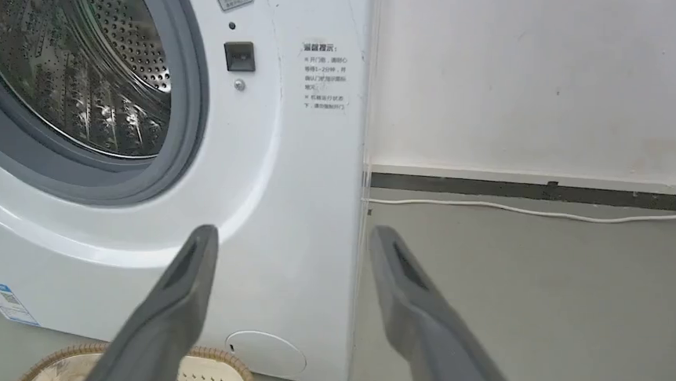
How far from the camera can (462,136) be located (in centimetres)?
87.2

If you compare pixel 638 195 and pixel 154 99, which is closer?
pixel 154 99

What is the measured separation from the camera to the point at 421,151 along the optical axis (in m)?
0.904

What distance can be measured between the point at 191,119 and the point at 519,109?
70.0cm

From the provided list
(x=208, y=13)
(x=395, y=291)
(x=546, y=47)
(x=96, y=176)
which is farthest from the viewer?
(x=546, y=47)

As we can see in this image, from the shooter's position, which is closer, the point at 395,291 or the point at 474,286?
the point at 395,291

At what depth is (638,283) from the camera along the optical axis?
742 mm

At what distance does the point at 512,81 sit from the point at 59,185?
2.580ft

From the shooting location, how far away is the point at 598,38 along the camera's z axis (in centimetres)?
73.6

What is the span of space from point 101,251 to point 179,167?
0.196 meters

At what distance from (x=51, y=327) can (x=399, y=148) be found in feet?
2.558

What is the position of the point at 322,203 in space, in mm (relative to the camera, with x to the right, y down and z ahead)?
(-14, 12, 339)

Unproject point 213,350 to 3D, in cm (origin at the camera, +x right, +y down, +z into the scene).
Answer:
(-14.8, 19.2, 43.2)

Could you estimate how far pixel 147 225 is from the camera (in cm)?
41.5

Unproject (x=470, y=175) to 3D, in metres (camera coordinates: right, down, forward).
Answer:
(0.293, -0.032, 0.909)

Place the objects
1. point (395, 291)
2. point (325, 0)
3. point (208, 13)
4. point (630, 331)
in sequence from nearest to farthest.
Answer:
point (395, 291) < point (325, 0) < point (208, 13) < point (630, 331)

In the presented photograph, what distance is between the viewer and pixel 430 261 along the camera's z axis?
0.782 meters

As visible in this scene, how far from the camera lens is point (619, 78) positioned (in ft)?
2.525

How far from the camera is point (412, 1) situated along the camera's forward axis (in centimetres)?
73.5

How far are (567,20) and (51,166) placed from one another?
840mm

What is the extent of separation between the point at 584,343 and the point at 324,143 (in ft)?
1.949

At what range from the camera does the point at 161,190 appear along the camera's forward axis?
38.4 centimetres

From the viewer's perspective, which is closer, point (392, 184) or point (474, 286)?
point (474, 286)
